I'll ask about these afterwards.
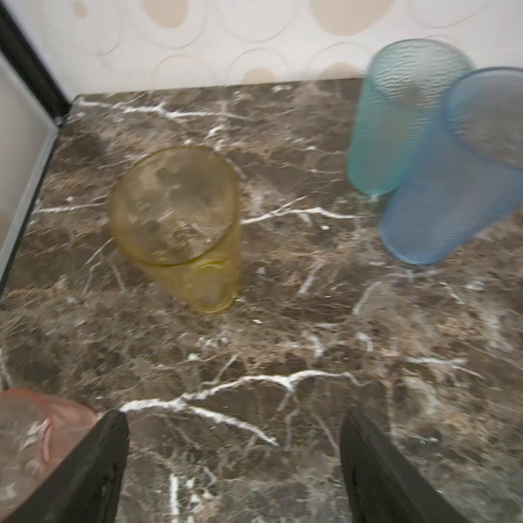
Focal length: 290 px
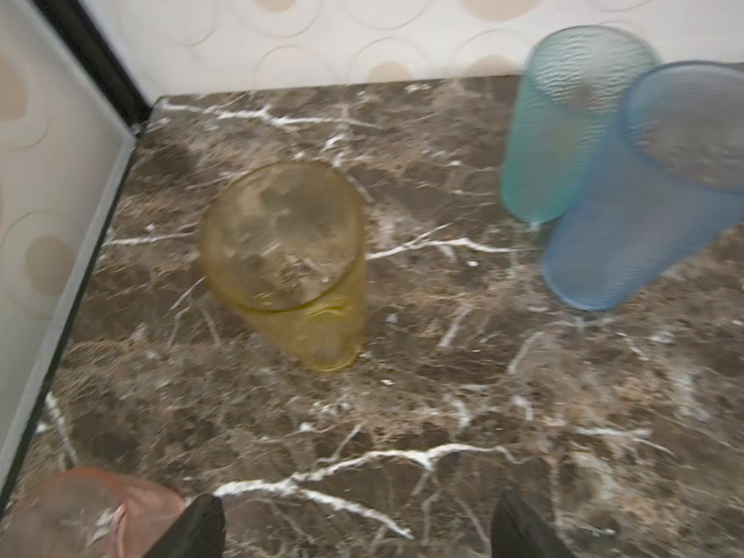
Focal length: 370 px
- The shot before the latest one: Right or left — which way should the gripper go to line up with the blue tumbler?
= right
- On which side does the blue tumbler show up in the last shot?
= right
